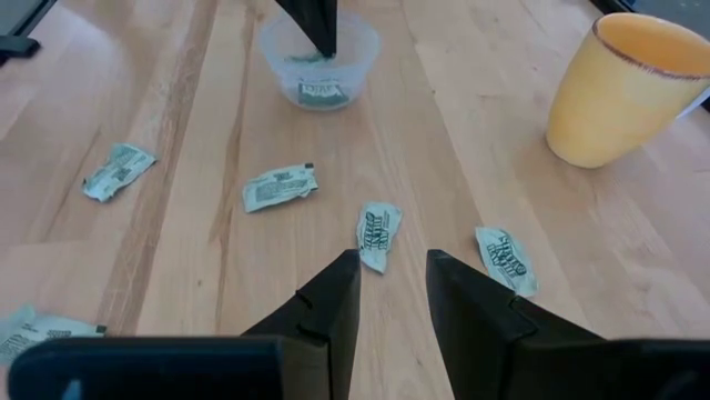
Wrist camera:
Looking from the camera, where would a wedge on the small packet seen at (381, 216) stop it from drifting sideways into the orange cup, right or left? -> right
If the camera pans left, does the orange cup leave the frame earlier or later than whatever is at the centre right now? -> earlier
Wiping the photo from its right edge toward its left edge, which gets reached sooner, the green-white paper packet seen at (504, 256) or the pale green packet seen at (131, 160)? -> the green-white paper packet
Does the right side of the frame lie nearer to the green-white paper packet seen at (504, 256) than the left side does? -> yes
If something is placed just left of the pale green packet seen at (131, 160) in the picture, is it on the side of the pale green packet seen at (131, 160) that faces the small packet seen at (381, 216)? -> no
